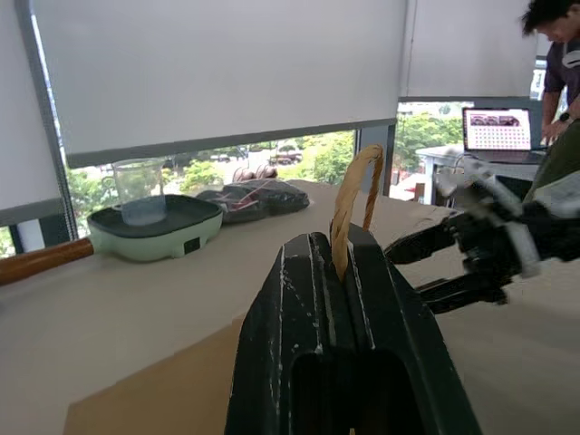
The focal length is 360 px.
Please determine whether the spot at (23, 103) is closer to the camera than the spot at (489, 219). Write 1 for yes and 0 for no. 0
Next: depth of the spot at (404, 51) minus depth of the spot at (368, 274). In cm, please. Roughly is fine. 136 centimetres.
Which of these two is further from the camera: the spot at (465, 123), the spot at (160, 238)? The spot at (465, 123).
Estimate how far from the lens the spot at (77, 152) is. In cm, please. Roughly is fine. 73 centimetres.
